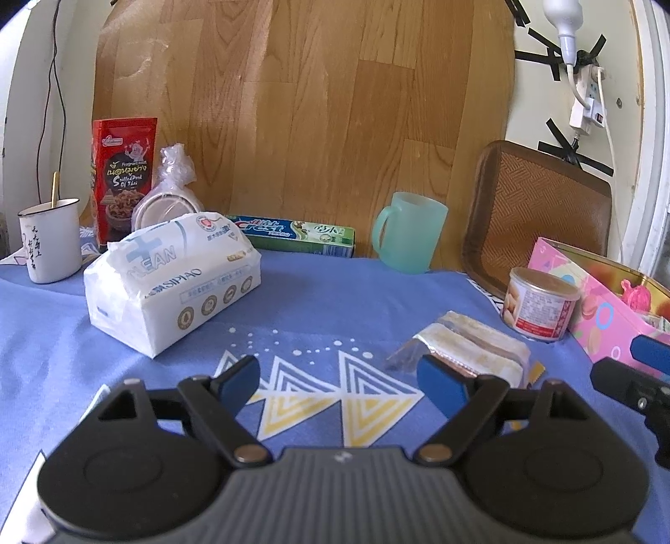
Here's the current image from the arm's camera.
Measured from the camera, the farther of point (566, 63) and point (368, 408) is point (566, 63).
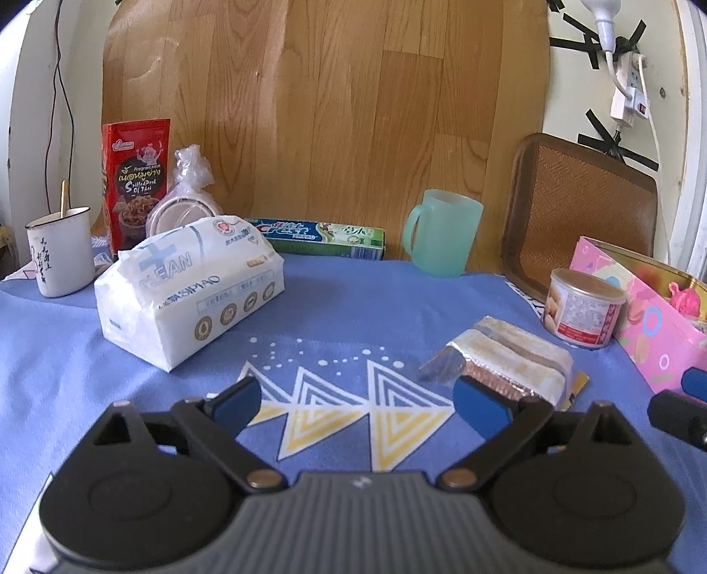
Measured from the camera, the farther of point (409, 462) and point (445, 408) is point (445, 408).
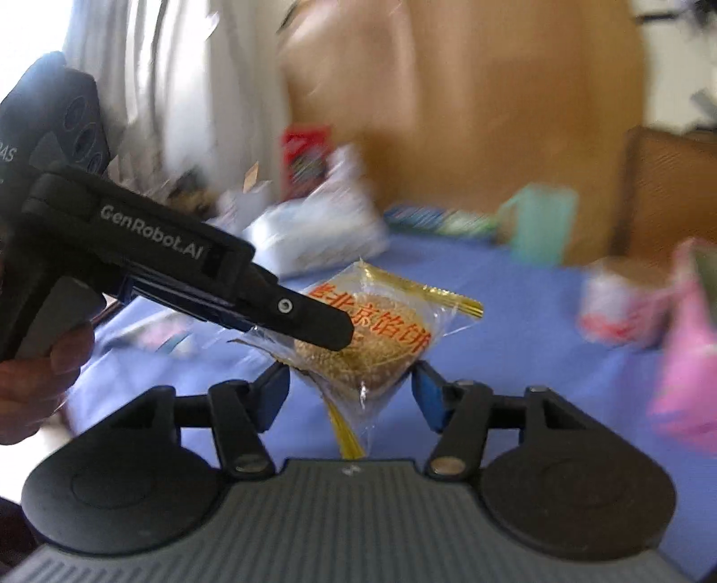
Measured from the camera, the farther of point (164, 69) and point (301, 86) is point (164, 69).
